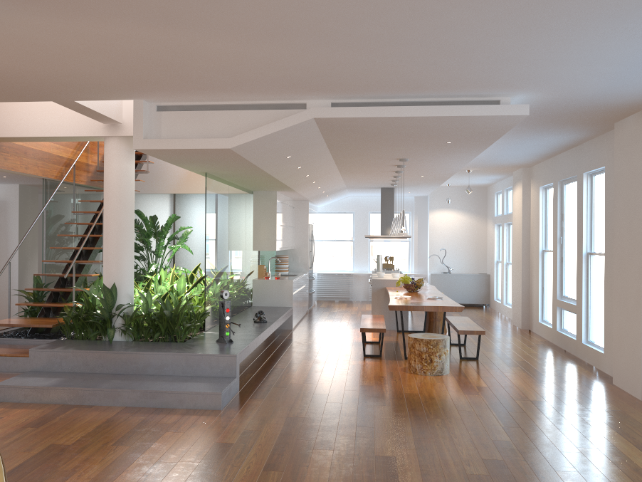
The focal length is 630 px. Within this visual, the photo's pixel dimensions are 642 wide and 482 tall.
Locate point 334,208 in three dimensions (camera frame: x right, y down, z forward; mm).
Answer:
(318, -780, 15375)

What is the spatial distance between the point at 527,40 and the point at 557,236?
570cm

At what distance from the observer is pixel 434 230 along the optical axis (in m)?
14.6

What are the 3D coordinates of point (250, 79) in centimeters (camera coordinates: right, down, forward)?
(-55, -125, 485)

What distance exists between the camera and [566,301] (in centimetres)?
873

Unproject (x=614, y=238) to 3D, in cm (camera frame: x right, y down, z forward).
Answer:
(304, -2, 662)

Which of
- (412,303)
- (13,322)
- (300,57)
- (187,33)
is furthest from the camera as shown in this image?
(412,303)

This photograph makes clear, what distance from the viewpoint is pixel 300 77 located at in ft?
15.7

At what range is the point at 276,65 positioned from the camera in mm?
4471

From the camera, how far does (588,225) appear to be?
26.1 ft

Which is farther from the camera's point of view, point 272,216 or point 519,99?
point 272,216

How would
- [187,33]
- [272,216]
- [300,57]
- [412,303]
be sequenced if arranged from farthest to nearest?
[272,216] → [412,303] → [300,57] → [187,33]

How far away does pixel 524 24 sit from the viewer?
3.62 m

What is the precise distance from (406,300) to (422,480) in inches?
171

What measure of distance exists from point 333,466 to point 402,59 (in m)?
2.75

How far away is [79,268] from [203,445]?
171 inches

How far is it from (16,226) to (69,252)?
5.68ft

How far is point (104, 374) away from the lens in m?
6.05

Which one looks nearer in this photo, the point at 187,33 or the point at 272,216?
the point at 187,33

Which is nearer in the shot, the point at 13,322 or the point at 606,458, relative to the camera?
the point at 606,458

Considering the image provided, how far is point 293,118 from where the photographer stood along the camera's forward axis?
5.45 meters

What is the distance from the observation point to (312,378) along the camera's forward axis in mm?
6714

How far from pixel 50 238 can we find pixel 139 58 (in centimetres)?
510
